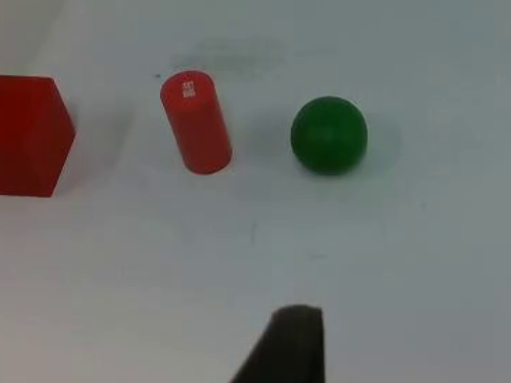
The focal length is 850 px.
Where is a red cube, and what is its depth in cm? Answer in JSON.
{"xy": [6, 134], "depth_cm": 44.8}
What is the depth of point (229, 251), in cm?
45.2
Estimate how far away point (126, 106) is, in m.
0.522
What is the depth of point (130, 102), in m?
0.525
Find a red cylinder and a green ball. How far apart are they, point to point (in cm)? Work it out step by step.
Red cylinder: at (197, 121), depth ≈ 45.2 cm
Green ball: at (329, 134), depth ≈ 45.9 cm
Gap in the image plane ≈ 7.0 cm
Depth gap = 45.9 - 45.2 = 0.7 cm
Straight-line distance = √(gap in the image plane² + depth gap²) = √(7.0² + 0.7²) = 7.0 cm
